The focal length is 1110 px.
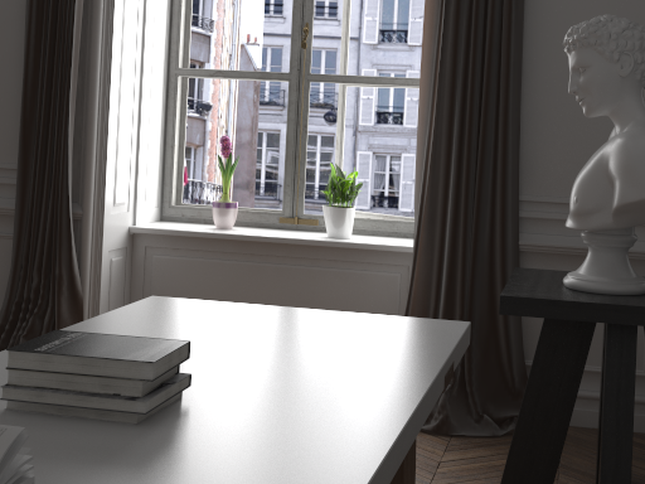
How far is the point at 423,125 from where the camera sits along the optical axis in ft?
15.8

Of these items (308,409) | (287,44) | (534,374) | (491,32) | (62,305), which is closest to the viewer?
(308,409)

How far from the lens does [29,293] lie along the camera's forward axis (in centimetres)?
532

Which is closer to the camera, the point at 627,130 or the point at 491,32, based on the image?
the point at 627,130

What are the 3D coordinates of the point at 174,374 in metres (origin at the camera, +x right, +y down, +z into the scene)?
(-0.26, 0.23, 2.04)

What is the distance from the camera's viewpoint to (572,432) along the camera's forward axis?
15.6 ft

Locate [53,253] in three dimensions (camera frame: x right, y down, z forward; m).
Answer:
(-1.24, 0.05, 5.24)

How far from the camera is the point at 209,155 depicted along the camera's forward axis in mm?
8727

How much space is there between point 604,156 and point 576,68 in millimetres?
334

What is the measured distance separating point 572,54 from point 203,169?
5.38 meters

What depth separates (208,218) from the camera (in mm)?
5907

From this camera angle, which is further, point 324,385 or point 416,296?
point 416,296

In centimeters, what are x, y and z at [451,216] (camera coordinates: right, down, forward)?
(56, -11, 483)

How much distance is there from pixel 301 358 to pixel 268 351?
0.10m

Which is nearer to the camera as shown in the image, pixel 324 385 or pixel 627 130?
pixel 324 385

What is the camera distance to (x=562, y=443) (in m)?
3.81

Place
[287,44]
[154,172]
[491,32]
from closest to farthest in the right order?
[491,32], [154,172], [287,44]

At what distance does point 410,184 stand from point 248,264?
10.6ft

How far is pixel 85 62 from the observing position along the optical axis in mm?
5276

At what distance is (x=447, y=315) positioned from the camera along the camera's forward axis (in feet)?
15.9

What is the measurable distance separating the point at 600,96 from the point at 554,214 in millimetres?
1285

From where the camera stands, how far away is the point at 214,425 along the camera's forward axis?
1.90 m

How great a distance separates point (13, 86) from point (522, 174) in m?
2.46
